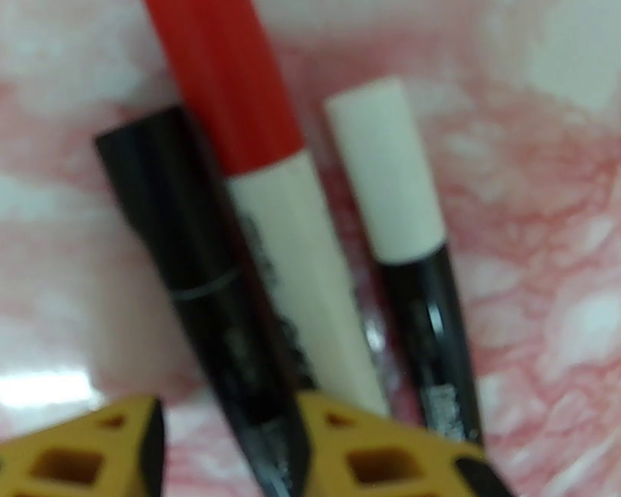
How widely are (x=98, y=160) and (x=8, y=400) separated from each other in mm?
63

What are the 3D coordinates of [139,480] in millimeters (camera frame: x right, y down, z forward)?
(-24, 37, 70)

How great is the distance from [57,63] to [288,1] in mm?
46

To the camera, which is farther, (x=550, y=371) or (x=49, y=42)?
(x=550, y=371)

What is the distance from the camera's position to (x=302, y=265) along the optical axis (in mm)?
90

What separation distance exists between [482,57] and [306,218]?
52mm

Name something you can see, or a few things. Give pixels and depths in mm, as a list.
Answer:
- black pen (428, 321): 99 mm
- white cap (386, 167): 89 mm
- white pen (296, 258): 89 mm
- red cap (218, 58): 77 mm

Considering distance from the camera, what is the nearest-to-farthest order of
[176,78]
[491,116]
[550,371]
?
1. [176,78]
2. [491,116]
3. [550,371]

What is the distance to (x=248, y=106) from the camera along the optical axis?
80mm

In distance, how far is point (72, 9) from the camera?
8.1cm

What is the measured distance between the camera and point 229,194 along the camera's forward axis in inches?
3.47

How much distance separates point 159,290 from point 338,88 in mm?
53

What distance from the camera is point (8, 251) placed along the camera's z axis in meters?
0.09

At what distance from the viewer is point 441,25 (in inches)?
3.77

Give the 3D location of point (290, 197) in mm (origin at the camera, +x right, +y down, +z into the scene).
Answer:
(-3, -8, 85)

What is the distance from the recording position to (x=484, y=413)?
0.422 ft

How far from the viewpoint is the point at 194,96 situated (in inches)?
3.16

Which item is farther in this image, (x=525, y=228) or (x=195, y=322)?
(x=525, y=228)
